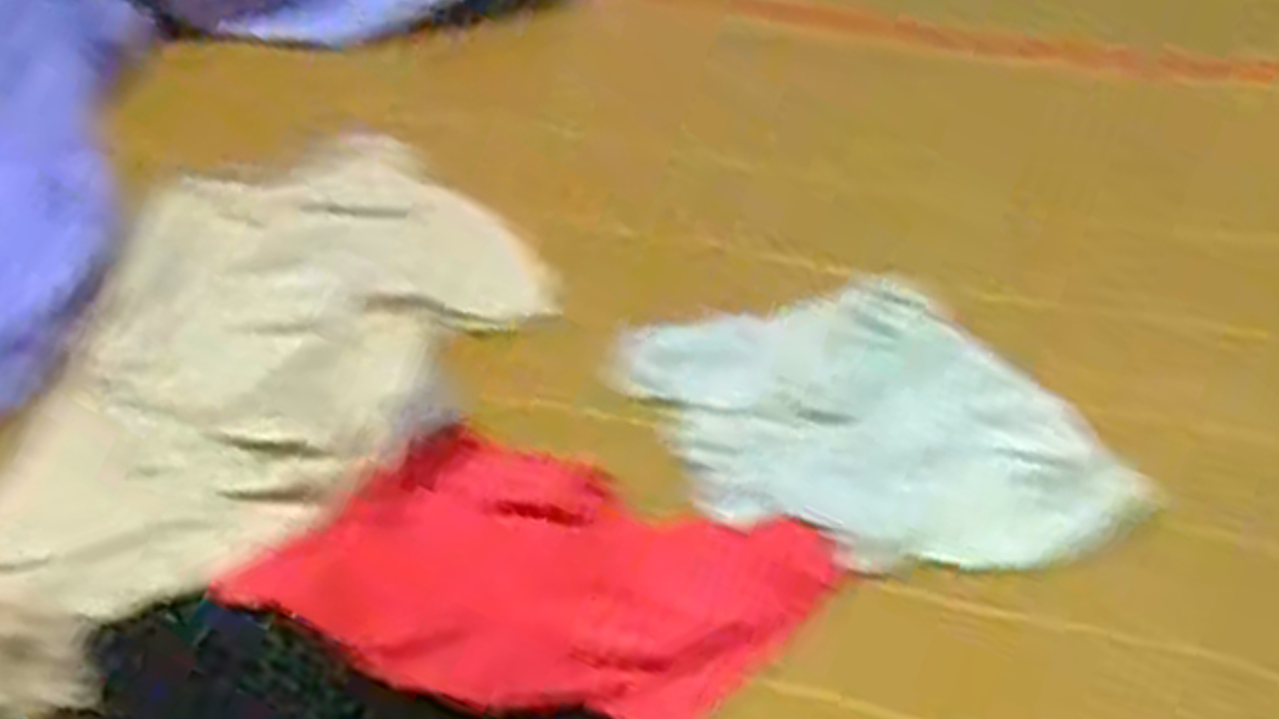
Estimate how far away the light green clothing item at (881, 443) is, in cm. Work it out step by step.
Endpoints: (611, 356), (1154, 501)
Real span ≈ 24.3 cm
Apparent span = sqrt((1154 - 611)^2 + (501 - 356)^2) = 562 px
Focal length ≈ 1650 px
Distance = focal length * real span / apparent span = 1650 * 24.3 / 562 = 71.3 cm
